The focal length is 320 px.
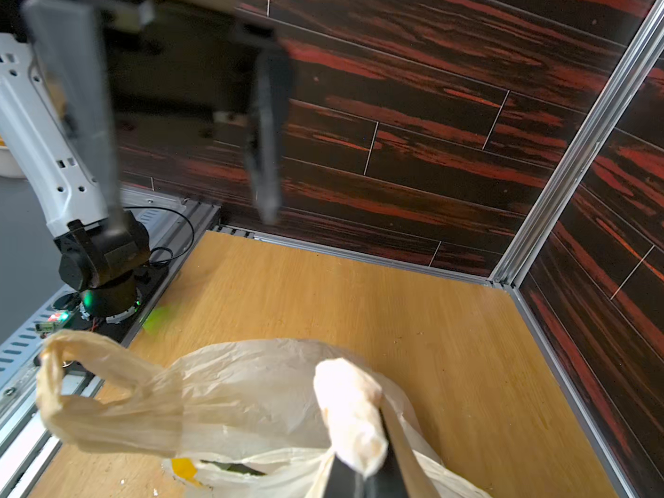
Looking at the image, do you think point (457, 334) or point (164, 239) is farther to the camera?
point (164, 239)

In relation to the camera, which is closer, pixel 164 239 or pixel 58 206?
pixel 58 206

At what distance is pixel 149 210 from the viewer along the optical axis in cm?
70.5

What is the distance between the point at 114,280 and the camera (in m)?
0.45

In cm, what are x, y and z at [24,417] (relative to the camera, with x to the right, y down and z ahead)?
(-34.0, 17.4, 38.0)

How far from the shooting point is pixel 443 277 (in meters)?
0.76

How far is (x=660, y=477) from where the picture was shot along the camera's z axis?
407 mm

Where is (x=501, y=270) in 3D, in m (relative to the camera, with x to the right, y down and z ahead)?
(0.444, 0.052, 0.792)

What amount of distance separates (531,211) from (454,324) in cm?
32.9

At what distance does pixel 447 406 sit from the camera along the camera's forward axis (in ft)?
1.57

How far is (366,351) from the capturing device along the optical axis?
533 millimetres

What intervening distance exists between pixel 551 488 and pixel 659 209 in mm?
424

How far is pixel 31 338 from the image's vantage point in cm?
44.9

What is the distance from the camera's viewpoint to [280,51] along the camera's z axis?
16.9 cm

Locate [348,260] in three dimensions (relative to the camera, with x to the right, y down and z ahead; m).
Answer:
(0.041, 0.024, 0.715)

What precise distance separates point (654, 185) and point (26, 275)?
100.1cm

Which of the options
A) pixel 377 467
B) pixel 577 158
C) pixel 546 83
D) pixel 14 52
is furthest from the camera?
pixel 577 158

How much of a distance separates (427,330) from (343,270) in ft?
0.68

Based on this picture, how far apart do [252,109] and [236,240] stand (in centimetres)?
54.0

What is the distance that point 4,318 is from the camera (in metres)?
0.46

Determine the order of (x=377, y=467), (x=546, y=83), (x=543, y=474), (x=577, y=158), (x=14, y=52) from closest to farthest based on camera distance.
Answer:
1. (x=377, y=467)
2. (x=14, y=52)
3. (x=543, y=474)
4. (x=546, y=83)
5. (x=577, y=158)

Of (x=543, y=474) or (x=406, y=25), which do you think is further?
(x=406, y=25)

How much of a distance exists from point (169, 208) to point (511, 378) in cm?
75.9
